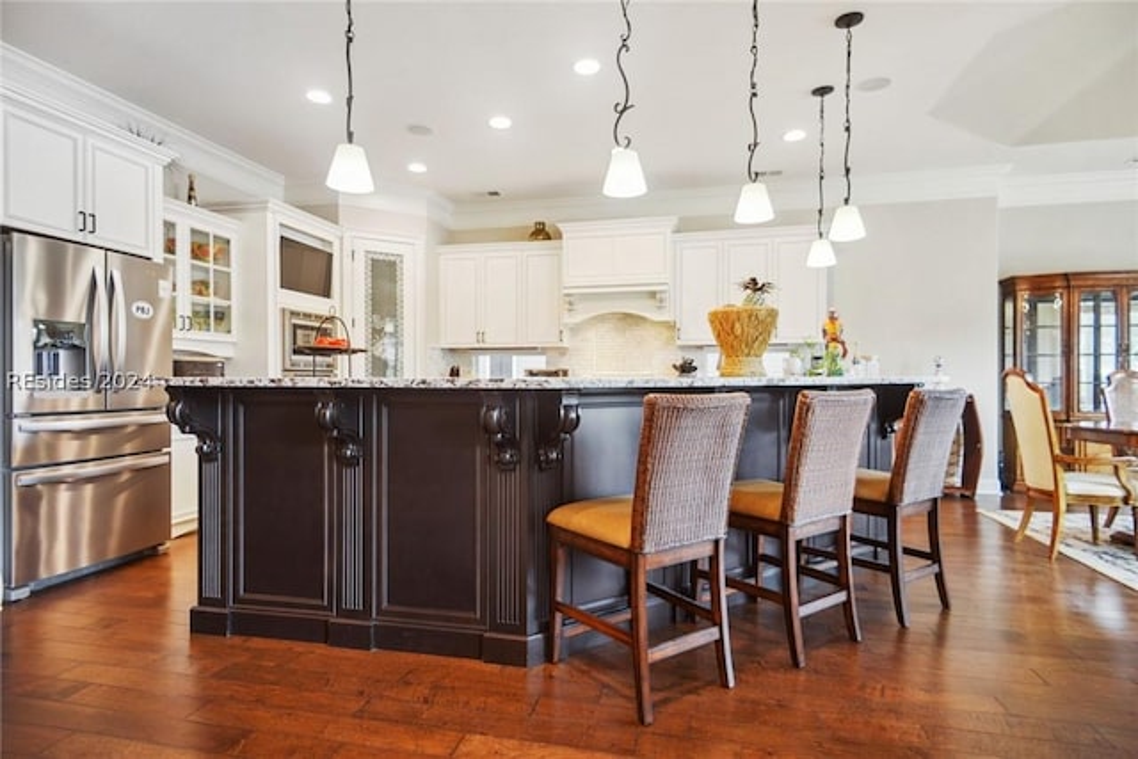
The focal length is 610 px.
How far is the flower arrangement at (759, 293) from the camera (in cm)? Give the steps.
Edge pixels: (740, 288), (774, 288)
Physical size: about 15.9 cm
Apparent size = 774 - 740 = 34 px
Distance = focal length * physical size / apparent size = 610 * 15.9 / 34 = 285.3 cm
